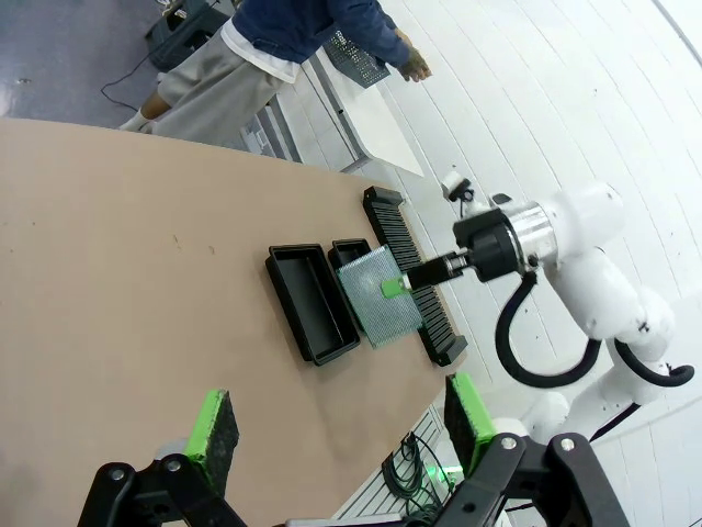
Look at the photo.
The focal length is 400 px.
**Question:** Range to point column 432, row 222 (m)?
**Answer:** Its depth is about 2.095 m.

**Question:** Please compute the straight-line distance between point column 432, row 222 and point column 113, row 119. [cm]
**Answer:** Around 168.0 cm.

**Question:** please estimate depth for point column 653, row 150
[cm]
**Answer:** Roughly 144.8 cm.

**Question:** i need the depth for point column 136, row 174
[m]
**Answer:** It's roughly 0.451 m from the lens.

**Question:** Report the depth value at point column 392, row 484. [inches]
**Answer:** About 32.4 in from the camera.

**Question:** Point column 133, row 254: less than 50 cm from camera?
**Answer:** Yes.

